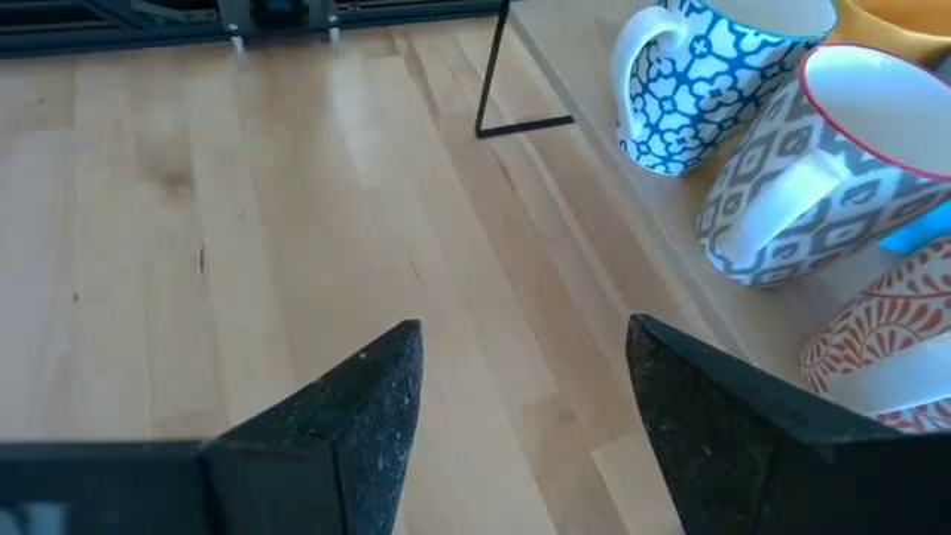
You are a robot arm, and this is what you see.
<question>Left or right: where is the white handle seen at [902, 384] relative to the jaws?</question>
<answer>right</answer>
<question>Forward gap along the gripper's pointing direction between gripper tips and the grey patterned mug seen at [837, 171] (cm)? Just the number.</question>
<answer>9.8</answer>
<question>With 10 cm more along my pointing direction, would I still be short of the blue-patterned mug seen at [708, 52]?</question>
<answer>yes</answer>
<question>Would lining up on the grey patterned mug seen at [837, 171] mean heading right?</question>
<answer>yes</answer>
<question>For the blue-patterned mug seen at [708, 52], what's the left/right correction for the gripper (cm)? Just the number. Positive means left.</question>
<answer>-10.3</answer>
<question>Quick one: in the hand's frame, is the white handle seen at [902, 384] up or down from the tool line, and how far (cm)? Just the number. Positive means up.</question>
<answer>-5.2</answer>
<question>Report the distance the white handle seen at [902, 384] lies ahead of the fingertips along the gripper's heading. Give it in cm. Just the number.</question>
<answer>6.3</answer>
